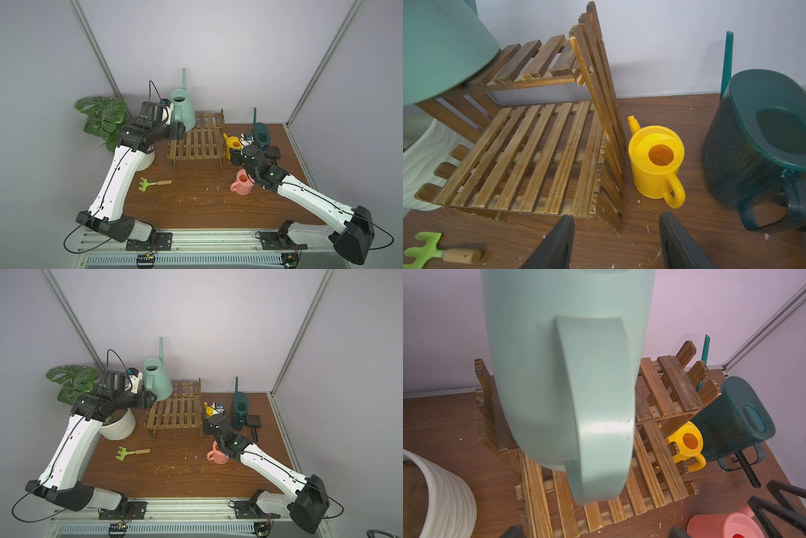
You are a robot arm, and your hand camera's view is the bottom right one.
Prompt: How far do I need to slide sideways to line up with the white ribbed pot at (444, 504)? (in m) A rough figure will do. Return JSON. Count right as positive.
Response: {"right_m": -0.23}

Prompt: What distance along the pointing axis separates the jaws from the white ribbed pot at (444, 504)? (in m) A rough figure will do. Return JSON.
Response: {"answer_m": 0.14}

